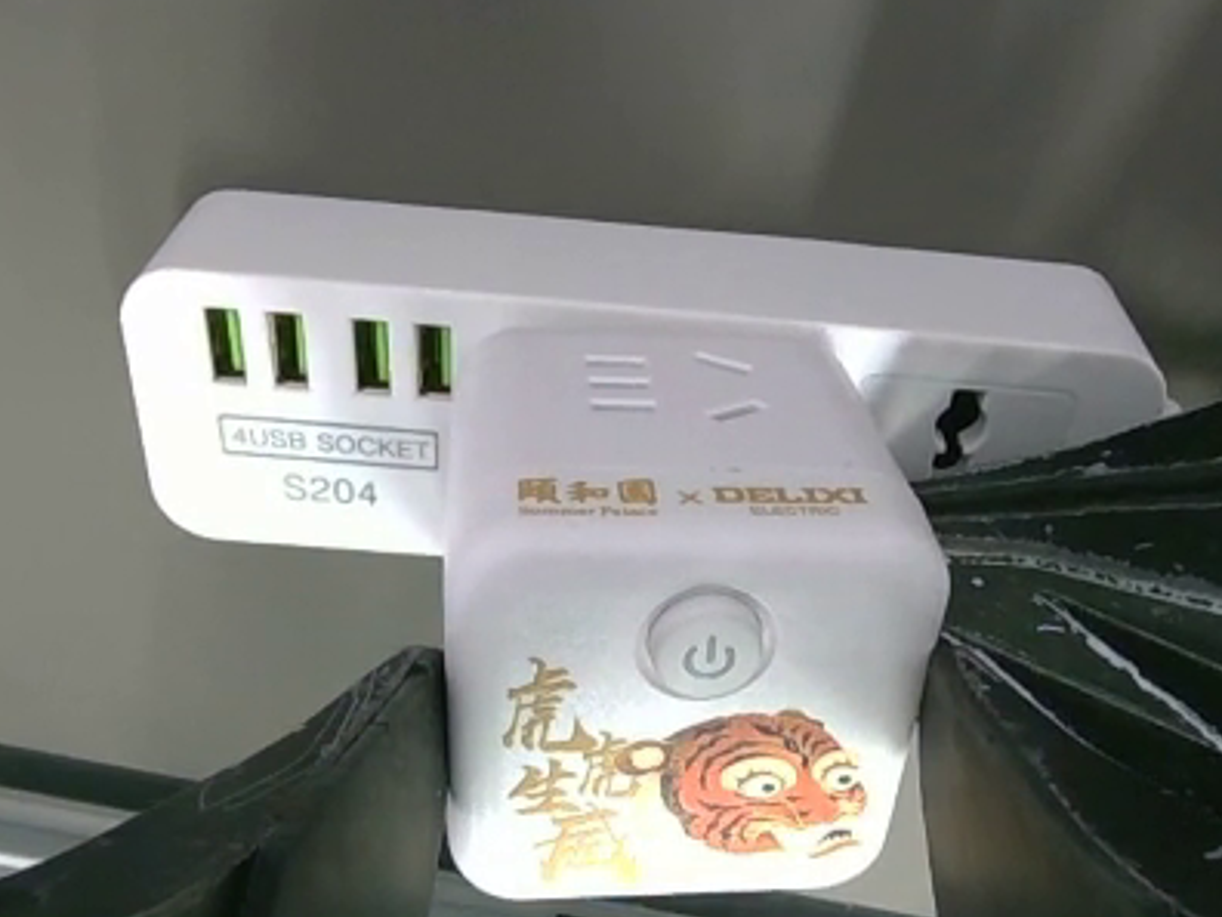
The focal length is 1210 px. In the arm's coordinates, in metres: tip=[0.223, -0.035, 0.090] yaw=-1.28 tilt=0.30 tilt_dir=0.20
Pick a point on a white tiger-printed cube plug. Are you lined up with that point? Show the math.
White tiger-printed cube plug: at (698, 582)
Spot straight below the gripper: (683, 675)
Error right in the picture ≈ 0.002 m
Error up in the picture ≈ 0.021 m
Picture right, in the arm's axes = (cos(yaw), sin(yaw)) = (cos(-1.28), sin(-1.28)) = (0.287, -0.958)
Picture up, in the arm's axes = (-sin(yaw), cos(yaw)) = (0.958, 0.287)
Move = error right · picture right + error up · picture up = 0.002 · (0.287, -0.958) + 0.021 · (0.958, 0.287) = (0.021, 0.004) m
Goal = tip + move = (0.223, -0.035) + (0.021, 0.004) = (0.244, -0.031) m
Length of the move = √(0.021² + 0.004²) = 0.021 m
Lined up (within 0.02 m)? 0.021 ≥ 0.02, so no
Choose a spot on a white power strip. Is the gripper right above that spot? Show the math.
White power strip: at (300, 331)
Spot straight below the gripper: (683, 675)
Error right in the picture ≈ -0.055 m
Error up in the picture ≈ 0.024 m
Picture right, in the arm's axes = (cos(yaw), sin(yaw)) = (cos(-1.28), sin(-1.28)) = (0.287, -0.958)
Picture up, in the arm's axes = (-sin(yaw), cos(yaw)) = (0.958, 0.287)
Move = error right · picture right + error up · picture up = -0.055 · (0.287, -0.958) + 0.024 · (0.958, 0.287) = (0.007, 0.060) m
Goal = tip + move = (0.223, -0.035) + (0.007, 0.060) = (0.230, 0.025) m
Length of the move = √(0.007² + 0.060²) = 0.060 m
Lined up (within 0.02 m)? 0.060 ≥ 0.02, so no
